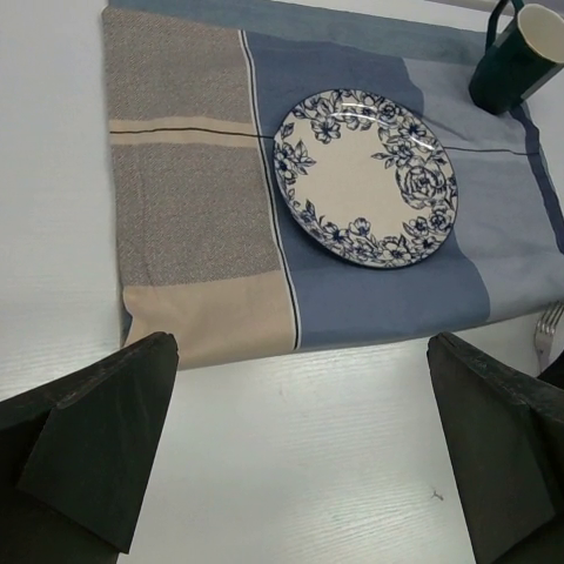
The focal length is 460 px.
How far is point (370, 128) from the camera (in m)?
0.529
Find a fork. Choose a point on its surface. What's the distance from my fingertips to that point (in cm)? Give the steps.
Where the fingertips would meet: at (302, 338), depth ≈ 14.9 cm
Fork: at (548, 322), depth ≈ 53.2 cm
Ahead = object depth − fingertip depth = 53.2 − 14.9 = 38.3 cm
Right of the fingertips ≈ 27.0 cm
Down from the fingertips ≈ 2.3 cm
Distance = √(ahead² + right² + down²) = √(38.3² + 27.0² + 2.3²) = 46.9 cm
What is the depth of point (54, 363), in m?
0.366
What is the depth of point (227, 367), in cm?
40.8
